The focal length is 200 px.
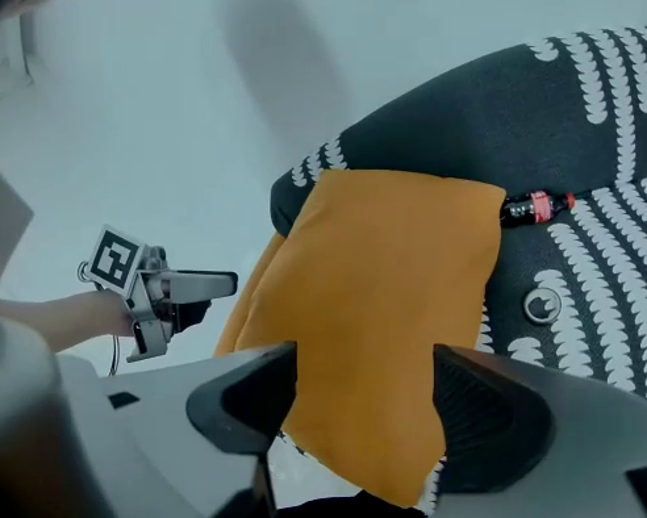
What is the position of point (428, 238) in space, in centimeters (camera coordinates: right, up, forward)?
(15.0, 2.9, 26.0)

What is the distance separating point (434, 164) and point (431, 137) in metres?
0.06

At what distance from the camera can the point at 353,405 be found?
22.5 centimetres

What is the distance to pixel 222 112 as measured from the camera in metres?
0.49

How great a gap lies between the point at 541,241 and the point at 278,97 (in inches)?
26.09

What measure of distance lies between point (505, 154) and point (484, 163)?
0.04m

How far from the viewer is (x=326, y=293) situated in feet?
0.96

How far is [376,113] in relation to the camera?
34.9 centimetres

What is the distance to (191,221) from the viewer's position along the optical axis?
3.282 feet

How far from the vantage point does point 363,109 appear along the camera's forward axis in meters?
0.37

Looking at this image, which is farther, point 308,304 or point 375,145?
point 375,145

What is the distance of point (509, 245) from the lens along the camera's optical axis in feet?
0.91

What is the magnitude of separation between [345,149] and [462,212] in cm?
29.3

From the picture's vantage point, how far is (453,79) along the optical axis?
22.7 cm

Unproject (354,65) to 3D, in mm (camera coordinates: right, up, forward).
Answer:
(46, 392, 296)

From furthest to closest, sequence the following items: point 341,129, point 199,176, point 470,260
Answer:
point 199,176 → point 341,129 → point 470,260

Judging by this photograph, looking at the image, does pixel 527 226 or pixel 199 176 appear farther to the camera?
pixel 199 176

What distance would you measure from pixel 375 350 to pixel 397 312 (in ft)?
0.19

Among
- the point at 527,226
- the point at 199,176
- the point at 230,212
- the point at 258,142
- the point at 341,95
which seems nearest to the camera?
the point at 527,226

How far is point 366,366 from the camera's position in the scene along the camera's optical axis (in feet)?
0.78

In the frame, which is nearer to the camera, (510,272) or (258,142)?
(510,272)

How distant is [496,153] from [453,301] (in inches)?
11.50

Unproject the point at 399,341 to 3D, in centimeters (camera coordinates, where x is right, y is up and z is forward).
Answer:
(9.3, -10.6, 23.2)
